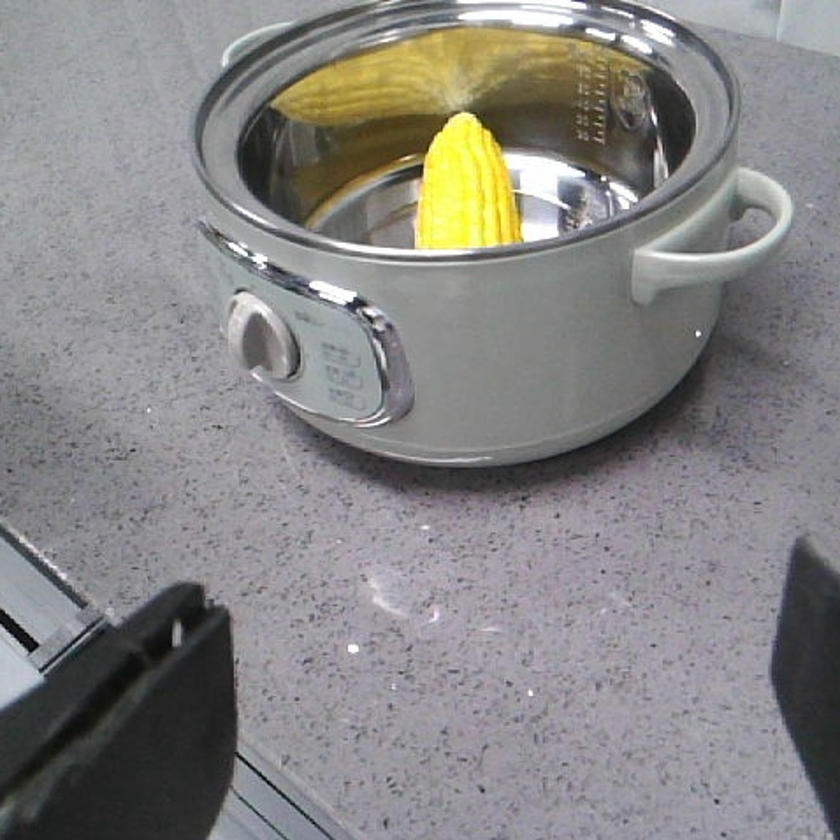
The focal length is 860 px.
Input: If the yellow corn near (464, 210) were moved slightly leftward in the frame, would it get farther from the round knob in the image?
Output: No
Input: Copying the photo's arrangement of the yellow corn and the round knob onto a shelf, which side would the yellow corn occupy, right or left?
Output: Right
